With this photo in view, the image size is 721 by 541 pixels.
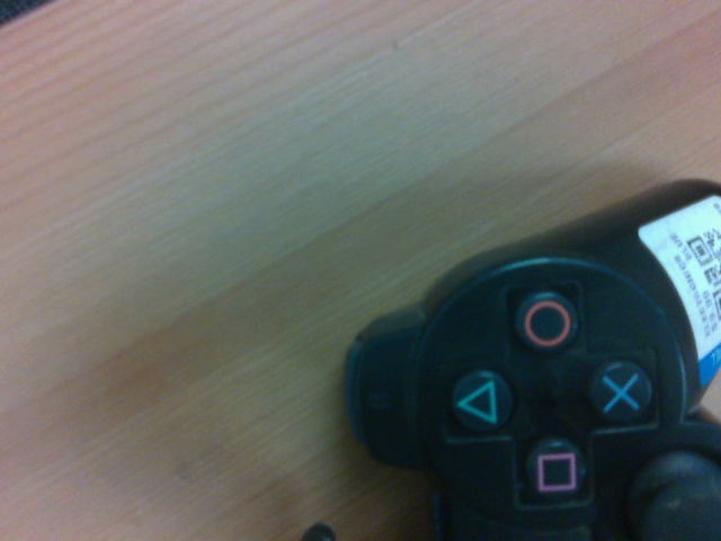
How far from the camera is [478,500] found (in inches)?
7.00

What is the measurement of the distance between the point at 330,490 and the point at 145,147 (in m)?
0.132

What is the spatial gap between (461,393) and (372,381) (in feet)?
0.101

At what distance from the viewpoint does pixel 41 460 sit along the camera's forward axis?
0.733 ft

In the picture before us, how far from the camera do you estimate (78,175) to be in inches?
8.71

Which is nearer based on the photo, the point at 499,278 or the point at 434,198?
the point at 499,278

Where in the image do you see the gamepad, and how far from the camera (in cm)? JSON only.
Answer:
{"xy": [540, 406], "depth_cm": 17.4}

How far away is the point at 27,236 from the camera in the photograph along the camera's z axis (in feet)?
0.721

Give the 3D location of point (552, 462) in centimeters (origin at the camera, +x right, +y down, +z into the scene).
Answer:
(4.8, 4.8, 17.2)

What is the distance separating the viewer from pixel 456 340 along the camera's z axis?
178 millimetres

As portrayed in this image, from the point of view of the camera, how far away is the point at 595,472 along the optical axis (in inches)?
6.81

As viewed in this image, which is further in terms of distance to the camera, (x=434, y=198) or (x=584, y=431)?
(x=434, y=198)

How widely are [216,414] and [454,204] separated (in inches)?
4.31

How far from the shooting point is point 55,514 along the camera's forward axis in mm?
225

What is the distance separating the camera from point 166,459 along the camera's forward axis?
9.03 inches

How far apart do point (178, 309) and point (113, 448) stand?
0.050 metres

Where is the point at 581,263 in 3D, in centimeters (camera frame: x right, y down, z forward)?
(5.6, -0.2, 17.5)
